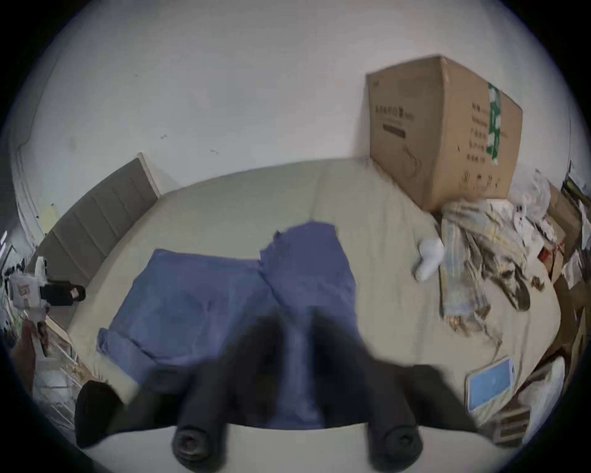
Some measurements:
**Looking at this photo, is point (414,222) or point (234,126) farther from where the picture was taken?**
Point (234,126).

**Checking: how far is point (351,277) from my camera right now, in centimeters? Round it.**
Approx. 34 cm.

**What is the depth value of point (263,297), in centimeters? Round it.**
Approx. 33 cm.

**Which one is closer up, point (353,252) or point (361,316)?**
Point (361,316).

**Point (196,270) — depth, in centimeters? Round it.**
Approx. 41 cm.

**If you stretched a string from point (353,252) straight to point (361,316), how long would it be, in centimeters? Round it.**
Approx. 16 cm.

